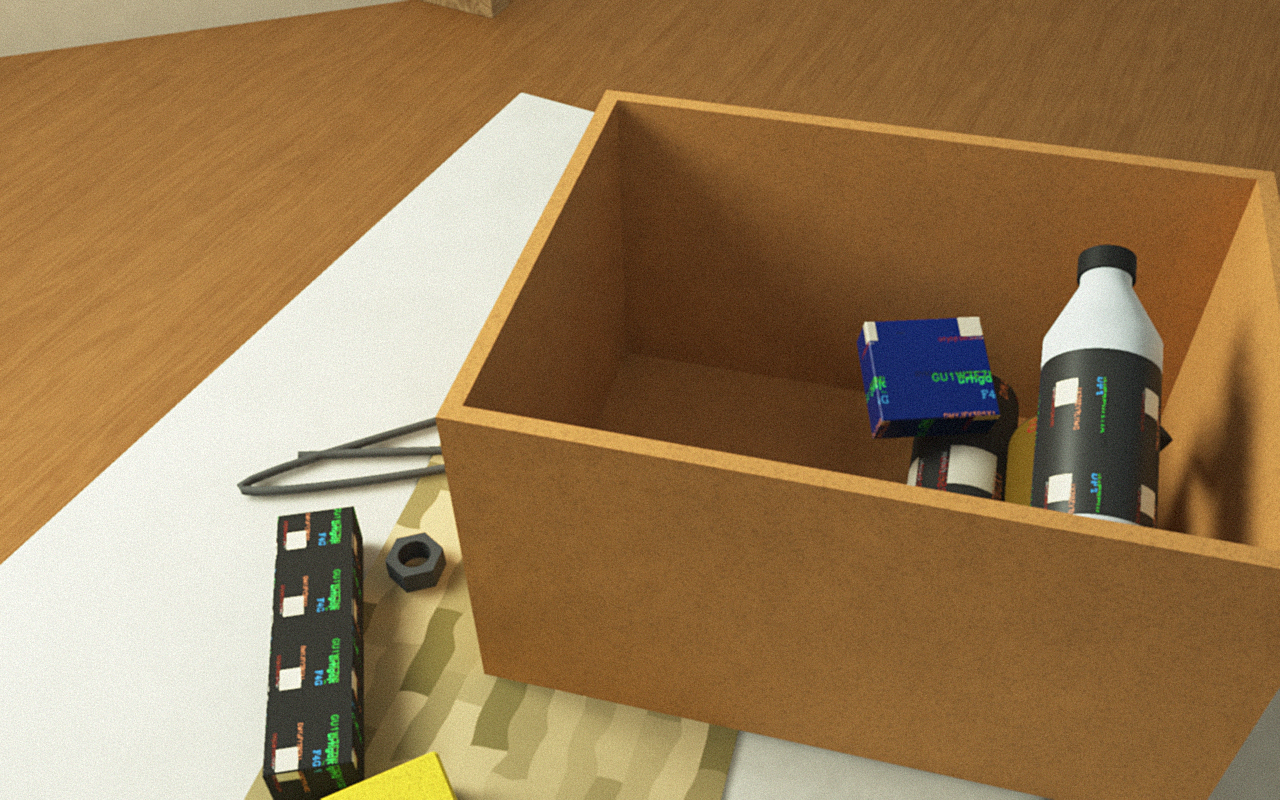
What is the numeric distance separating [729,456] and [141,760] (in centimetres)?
39.8

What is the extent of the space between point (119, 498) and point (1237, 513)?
696mm

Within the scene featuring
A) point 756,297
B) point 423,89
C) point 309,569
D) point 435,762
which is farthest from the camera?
point 423,89

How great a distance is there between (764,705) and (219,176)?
2.122 meters

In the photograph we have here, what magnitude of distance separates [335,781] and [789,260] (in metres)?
0.433

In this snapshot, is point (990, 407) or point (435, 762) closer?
point (435, 762)

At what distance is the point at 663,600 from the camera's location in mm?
636

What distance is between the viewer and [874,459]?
849 mm

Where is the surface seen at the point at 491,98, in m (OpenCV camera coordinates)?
(-0.324, -0.658, 2.684)

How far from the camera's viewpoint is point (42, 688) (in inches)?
28.98

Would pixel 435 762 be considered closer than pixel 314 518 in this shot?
Yes

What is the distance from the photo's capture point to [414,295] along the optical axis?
990 mm

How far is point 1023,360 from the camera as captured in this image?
2.751 feet

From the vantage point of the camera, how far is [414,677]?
0.735 metres

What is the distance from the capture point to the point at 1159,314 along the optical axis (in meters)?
0.785

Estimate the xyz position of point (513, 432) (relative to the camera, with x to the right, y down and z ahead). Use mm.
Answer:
(-59, 15, 574)

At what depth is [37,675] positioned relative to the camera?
2.436ft
